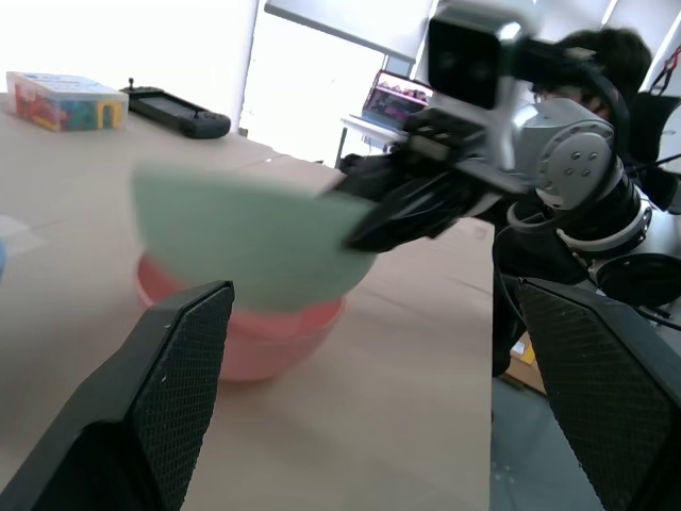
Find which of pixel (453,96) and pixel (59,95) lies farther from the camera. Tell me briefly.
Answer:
The more distant is pixel (59,95).
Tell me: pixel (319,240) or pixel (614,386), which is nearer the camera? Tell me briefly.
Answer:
I'd say pixel (614,386).
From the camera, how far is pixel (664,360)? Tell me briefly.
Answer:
It's about 63 millimetres away.
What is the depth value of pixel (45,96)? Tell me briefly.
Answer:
Looks like 561 millimetres.
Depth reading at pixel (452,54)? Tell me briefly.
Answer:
186 millimetres or so.
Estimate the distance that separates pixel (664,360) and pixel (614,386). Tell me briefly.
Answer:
Roughly 8 millimetres in a straight line.
